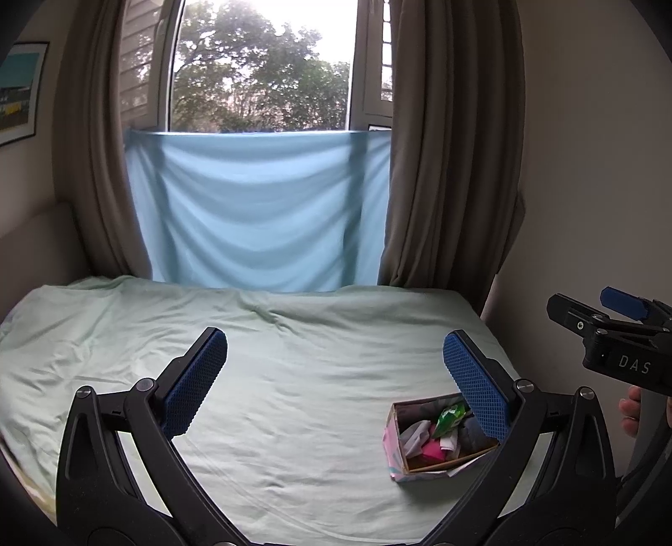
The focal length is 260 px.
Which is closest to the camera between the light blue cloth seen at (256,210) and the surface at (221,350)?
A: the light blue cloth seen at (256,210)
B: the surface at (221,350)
B: the surface at (221,350)
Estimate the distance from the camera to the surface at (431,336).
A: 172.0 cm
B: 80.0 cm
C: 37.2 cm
B: 80.0 cm
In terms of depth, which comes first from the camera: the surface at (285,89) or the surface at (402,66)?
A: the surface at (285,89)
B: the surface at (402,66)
B: the surface at (402,66)
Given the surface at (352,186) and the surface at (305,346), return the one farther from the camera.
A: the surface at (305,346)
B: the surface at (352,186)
B: the surface at (352,186)
